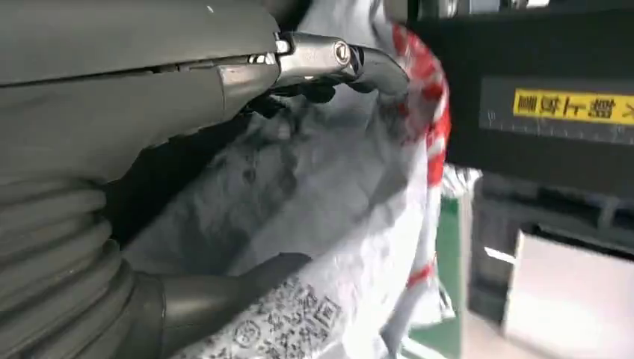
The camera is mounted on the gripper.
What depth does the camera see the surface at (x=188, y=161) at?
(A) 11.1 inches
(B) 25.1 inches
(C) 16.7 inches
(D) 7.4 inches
D
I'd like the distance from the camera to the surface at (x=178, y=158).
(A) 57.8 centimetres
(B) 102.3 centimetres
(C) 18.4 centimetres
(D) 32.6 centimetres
C
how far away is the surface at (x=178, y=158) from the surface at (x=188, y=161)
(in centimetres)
0.6 centimetres
